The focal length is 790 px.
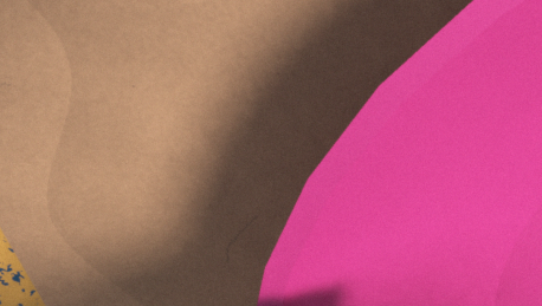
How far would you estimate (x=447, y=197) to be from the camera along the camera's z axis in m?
0.10

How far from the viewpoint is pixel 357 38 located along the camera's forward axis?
0.340ft

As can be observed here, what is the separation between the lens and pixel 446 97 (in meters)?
0.08

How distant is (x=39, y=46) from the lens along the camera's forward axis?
0.11 m

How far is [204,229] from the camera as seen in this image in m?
0.12

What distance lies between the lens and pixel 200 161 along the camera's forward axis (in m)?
0.12
